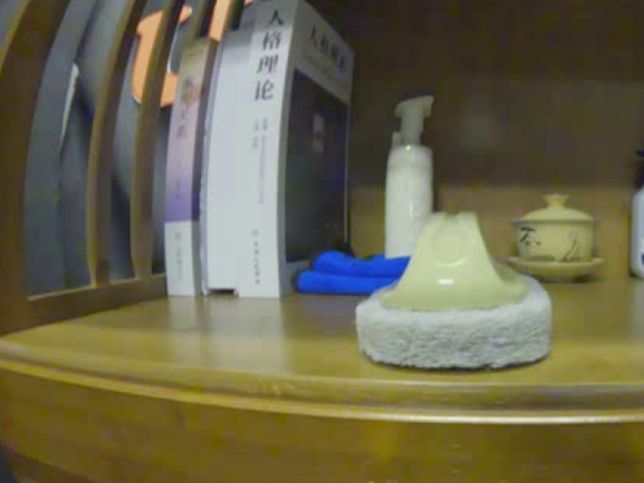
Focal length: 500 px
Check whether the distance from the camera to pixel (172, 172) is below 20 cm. No.
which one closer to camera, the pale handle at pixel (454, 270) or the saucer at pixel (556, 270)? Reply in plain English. the pale handle
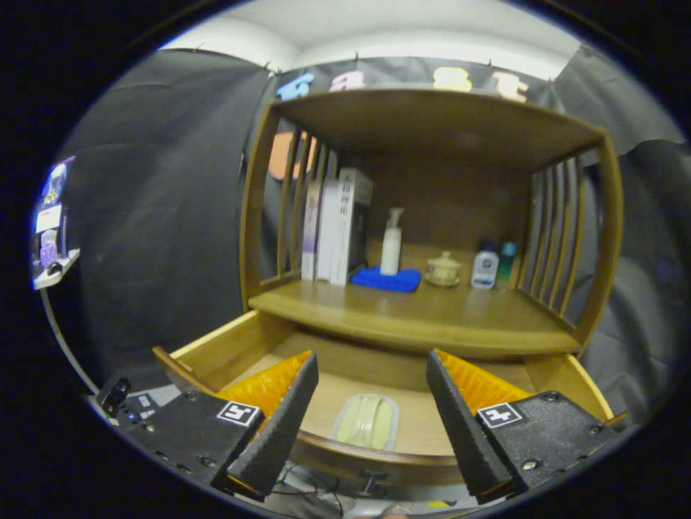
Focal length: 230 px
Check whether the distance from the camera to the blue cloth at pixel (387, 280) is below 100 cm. Yes.
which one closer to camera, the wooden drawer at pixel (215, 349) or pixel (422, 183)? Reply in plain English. the wooden drawer at pixel (215, 349)
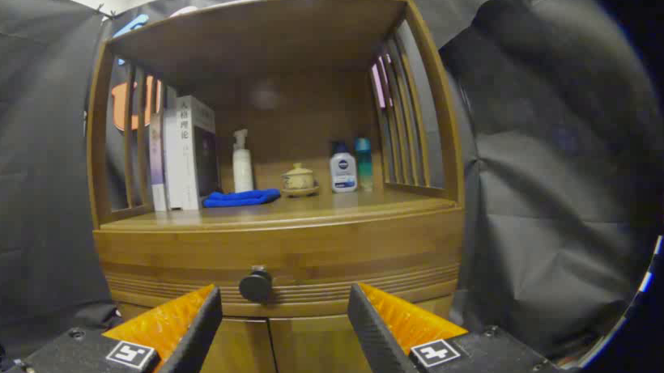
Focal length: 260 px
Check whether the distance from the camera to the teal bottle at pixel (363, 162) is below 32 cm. No.
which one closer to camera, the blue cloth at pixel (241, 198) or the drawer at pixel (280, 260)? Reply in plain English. the drawer
